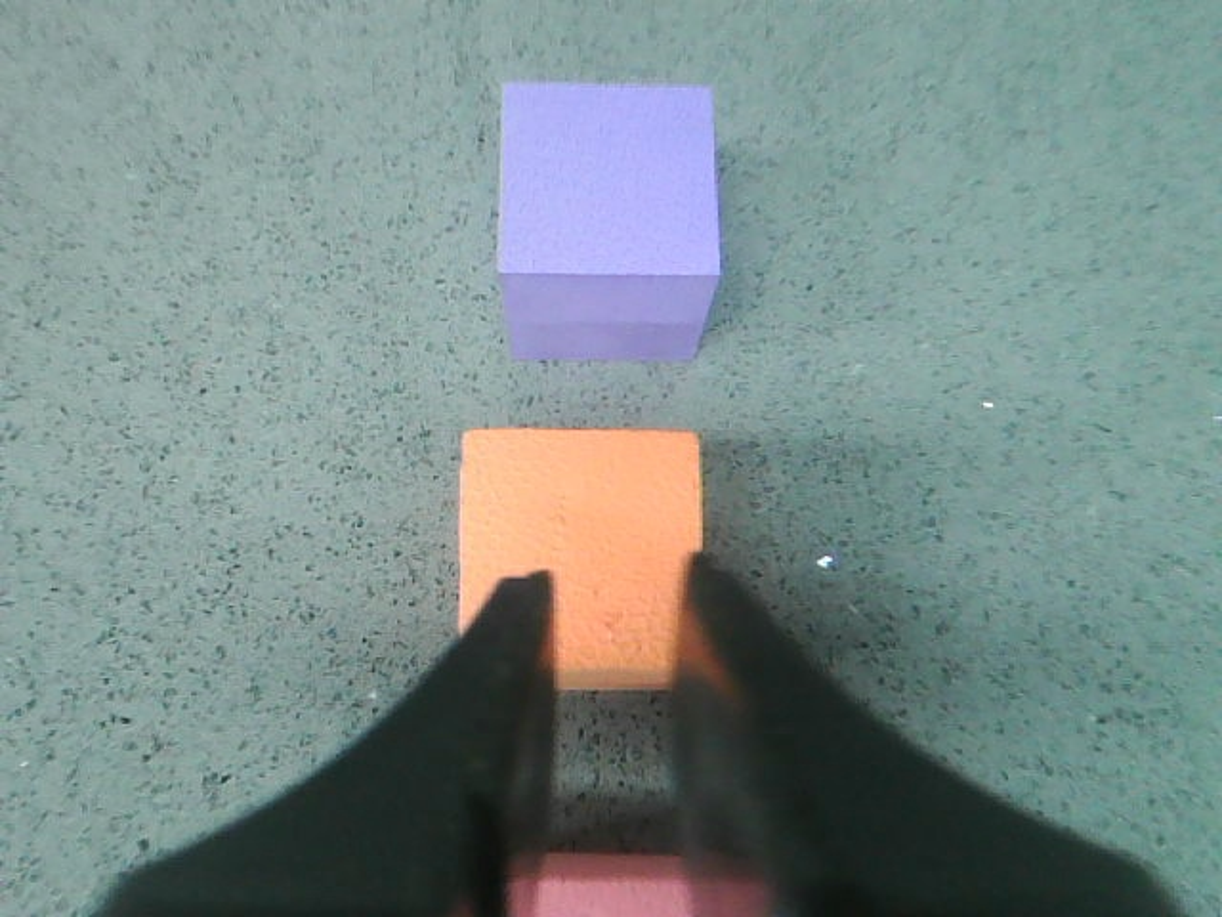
In the real world, how wide is the purple cube at (608,247)? [cm] Leave out the unit. -> 5.9
From where this photo was taken, how far away is the orange cube at (596,507)? [cm] Leave out the unit. -> 22.9
Give the depth of the purple cube at (608,247) relative to the camera. [cm] Leave out the unit. -> 25.3
